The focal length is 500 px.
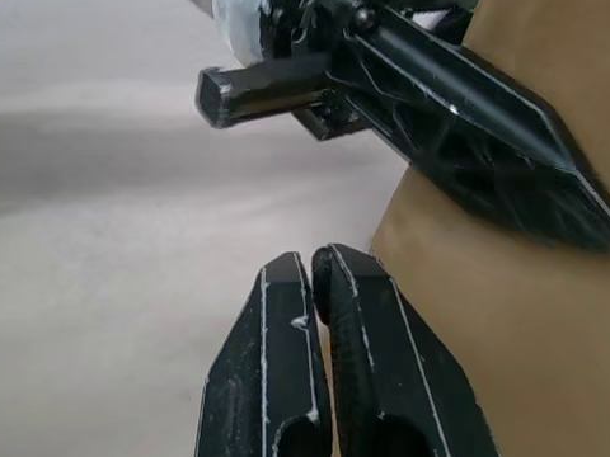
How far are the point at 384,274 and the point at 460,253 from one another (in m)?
0.04

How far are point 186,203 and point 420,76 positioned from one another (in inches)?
5.47

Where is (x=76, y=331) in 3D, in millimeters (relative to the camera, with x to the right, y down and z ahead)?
(-81, 37, 173)

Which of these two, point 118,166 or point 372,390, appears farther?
point 118,166

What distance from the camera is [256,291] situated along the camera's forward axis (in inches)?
3.09

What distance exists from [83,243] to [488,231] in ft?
0.52

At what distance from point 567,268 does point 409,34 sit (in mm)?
61

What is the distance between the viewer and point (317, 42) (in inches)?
5.19

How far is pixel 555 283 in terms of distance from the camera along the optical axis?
108 millimetres

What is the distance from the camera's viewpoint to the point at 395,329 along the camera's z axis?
7.2 cm

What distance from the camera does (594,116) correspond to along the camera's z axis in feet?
0.32

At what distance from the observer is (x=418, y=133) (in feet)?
0.38

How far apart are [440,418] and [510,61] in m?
0.08

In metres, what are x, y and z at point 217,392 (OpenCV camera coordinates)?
(-0.011, 0.021, 0.064)

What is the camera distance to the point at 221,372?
0.07 meters

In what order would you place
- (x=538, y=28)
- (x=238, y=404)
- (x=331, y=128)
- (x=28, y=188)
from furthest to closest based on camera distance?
(x=28, y=188)
(x=331, y=128)
(x=538, y=28)
(x=238, y=404)

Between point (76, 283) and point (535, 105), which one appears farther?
point (76, 283)

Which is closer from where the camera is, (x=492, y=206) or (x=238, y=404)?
(x=238, y=404)

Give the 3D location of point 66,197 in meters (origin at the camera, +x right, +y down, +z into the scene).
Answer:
(-0.107, -0.014, 0.216)

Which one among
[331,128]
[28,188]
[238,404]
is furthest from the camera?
[28,188]

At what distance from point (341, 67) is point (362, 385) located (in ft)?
0.29

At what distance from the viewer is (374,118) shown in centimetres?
12.5

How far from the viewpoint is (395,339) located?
70mm
